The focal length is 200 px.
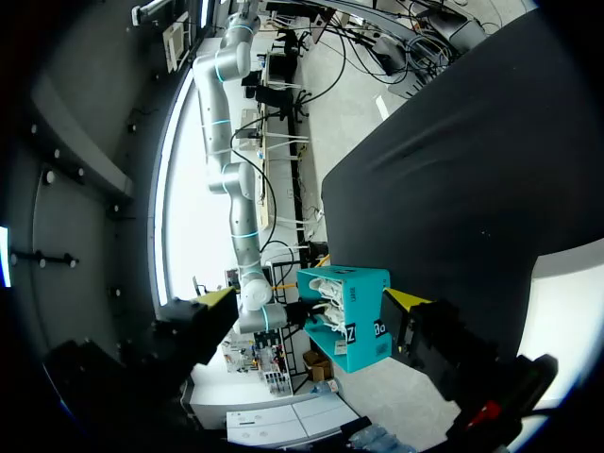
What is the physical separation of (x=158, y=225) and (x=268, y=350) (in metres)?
2.730

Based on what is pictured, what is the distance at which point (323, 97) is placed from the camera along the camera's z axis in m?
2.423

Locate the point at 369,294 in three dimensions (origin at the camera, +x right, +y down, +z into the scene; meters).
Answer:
(0.165, 0.191, 0.478)

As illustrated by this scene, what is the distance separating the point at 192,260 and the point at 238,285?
36.96 inches

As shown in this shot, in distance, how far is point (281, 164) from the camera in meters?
3.737

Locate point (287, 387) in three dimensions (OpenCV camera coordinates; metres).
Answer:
(-0.331, 2.855, 2.533)

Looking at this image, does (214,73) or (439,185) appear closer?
(439,185)

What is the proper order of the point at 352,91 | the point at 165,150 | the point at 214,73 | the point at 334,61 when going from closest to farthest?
1. the point at 214,73
2. the point at 352,91
3. the point at 334,61
4. the point at 165,150

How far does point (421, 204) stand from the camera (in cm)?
40.1

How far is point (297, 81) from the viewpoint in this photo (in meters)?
3.289

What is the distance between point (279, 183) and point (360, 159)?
3.152 meters

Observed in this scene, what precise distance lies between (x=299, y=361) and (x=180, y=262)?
2.752 metres

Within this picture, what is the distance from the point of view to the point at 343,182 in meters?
0.739

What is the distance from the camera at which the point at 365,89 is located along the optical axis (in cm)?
155.0

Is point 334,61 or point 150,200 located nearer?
point 334,61

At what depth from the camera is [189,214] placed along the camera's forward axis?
9.514 feet

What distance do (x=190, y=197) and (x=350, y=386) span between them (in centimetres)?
388.1

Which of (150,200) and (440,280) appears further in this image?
(150,200)

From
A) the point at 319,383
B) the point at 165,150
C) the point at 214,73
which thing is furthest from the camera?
the point at 165,150

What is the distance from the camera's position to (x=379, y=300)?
0.487m

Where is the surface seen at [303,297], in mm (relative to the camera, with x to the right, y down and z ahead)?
(-13, 325, 809)

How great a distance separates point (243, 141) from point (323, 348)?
11.736ft

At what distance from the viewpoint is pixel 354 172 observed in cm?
66.3
